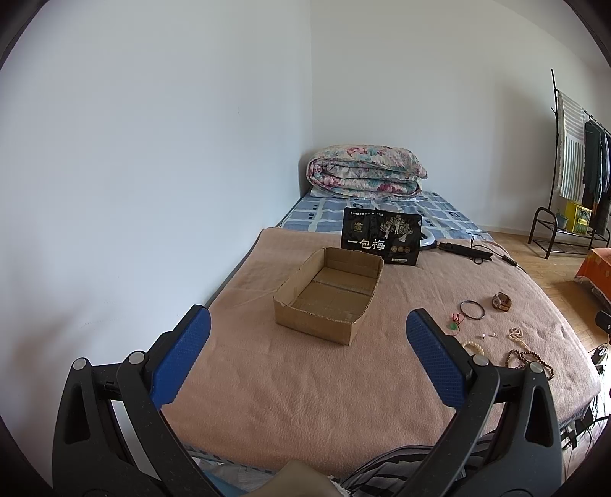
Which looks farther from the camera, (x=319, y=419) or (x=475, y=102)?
(x=475, y=102)

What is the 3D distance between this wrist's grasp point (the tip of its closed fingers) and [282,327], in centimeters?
34.6

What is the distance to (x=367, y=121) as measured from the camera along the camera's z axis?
5.325 feet

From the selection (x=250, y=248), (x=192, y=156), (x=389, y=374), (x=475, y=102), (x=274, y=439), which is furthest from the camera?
(x=475, y=102)

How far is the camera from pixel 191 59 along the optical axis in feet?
1.098

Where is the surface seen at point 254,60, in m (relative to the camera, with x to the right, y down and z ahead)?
(-0.172, -0.602, 0.600)

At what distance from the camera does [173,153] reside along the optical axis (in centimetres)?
36.8

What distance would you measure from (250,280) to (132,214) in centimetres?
35.4

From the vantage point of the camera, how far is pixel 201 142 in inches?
17.59

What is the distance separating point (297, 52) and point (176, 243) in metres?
1.317

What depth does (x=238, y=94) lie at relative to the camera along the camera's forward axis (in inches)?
21.79

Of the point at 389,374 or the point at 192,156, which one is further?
the point at 192,156

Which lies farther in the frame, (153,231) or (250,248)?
(250,248)

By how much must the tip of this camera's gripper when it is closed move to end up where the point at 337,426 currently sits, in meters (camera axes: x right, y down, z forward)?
(0.043, 0.225, 0.122)

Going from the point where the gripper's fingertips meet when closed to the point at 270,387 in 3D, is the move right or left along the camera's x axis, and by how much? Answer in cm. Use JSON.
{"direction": "left", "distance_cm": 5.7}

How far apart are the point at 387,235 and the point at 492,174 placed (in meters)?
1.750

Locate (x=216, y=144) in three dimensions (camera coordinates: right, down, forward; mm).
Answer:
(-217, -234, 506)

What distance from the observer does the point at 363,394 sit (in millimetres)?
301

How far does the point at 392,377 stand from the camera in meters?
0.325

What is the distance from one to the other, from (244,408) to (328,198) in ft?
4.162

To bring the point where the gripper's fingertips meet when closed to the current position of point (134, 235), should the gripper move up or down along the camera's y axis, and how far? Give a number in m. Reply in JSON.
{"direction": "up", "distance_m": 0.044}

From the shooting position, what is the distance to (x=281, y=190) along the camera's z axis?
1.062m

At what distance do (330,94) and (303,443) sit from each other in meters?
1.967

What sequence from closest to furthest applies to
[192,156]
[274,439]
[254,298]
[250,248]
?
[274,439] → [192,156] → [254,298] → [250,248]

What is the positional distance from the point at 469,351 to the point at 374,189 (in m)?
1.158

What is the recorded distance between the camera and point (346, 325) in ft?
1.209

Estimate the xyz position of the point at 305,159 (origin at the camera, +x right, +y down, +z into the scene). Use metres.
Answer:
(-0.006, -0.560, 1.546)
